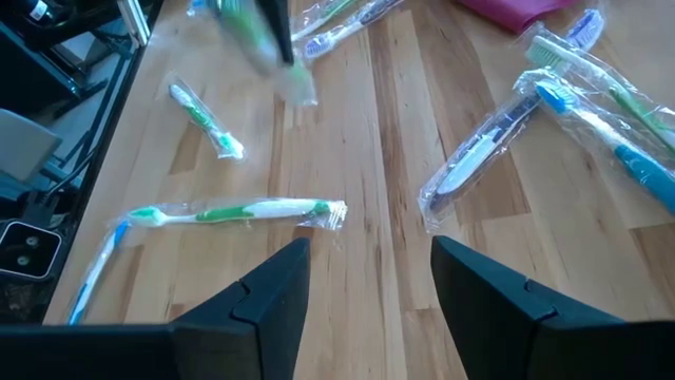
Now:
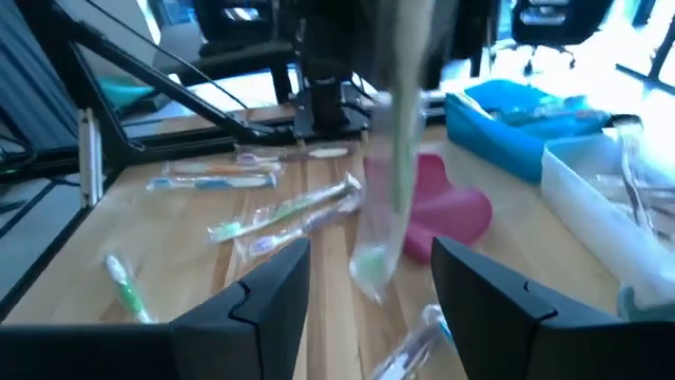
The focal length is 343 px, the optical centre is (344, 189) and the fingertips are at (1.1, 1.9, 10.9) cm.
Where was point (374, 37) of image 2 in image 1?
out of view
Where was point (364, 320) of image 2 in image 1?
[443, 103]
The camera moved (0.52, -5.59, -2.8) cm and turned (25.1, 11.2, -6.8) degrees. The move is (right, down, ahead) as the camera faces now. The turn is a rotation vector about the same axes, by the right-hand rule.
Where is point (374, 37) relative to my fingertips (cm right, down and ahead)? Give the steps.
Same point in image 1: out of view, so can't triangulate
Depth ≈ 9.1 cm
Right of the camera = (x - centre x) · depth / focal length = (374 - 344) · 9.1 / 343 = 0.8 cm
Down from the camera = (y - centre y) · depth / focal length = (37 - 189) · 9.1 / 343 = -4.0 cm
From the fingertips = (right, down, depth) - fingertips = (0.8, -4.0, 9.1) - (1.1, 1.9, 10.9) = (-0.3, -5.9, -1.8) cm
Between the fingers? no
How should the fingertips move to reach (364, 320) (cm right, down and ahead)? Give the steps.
Same point in image 1: (443, 103)
Lens distortion: small
With the camera's turn undone = (443, 103) rotated by (-25.1, -11.2, 6.8) degrees = (372, 264)
Parallax in y = 264 - 320 = -56 px
Pixels from centre = 264 - 189 = 75 px
Depth = (focal length · move down - pixels from centre · move ahead) / parallax = (343 · (-5.59) - 75 · (-2.8)) / (-56) = (-1917.37 - (-210)) / (-56) = -1707.37 / (-56) = 30.5 cm
Right of the camera = (x - centre x) · depth / focal length = (364 - 344) · 30.5 / 343 = 1.8 cm
Down from the camera = (y - centre y) · depth / focal length = (320 - 189) · 30.5 / 343 = 11.6 cm
From the fingertips = (right, down, depth) - fingertips = (1.8, 11.6, 30.5) - (1.1, 1.9, 10.9) = (0.7, 9.7, 19.6) cm
Between the fingers? no
